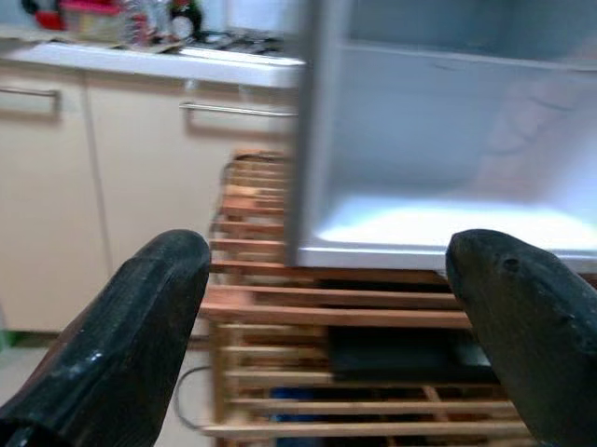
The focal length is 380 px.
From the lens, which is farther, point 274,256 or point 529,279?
point 274,256

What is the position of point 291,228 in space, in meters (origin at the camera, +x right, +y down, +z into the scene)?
(-0.008, 0.010, 0.387)

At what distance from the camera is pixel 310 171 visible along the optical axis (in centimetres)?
34.9

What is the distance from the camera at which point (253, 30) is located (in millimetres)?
980

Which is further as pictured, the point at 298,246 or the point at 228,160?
the point at 228,160

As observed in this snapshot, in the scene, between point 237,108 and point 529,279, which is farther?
point 237,108

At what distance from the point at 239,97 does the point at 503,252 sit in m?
0.732

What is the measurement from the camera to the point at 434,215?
47.5 centimetres

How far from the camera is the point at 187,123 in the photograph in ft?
2.520

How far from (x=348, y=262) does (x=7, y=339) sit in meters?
1.136

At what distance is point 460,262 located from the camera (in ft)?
0.311

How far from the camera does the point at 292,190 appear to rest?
1.204 feet

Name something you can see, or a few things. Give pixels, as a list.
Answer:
- bare white shelf (449, 224)

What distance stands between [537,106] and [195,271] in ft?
1.903

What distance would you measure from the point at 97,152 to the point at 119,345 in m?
0.848

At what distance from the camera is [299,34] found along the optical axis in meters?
0.303

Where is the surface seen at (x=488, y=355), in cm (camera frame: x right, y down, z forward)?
(4.2, 3.1, 8.5)

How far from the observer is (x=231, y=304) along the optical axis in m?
0.354
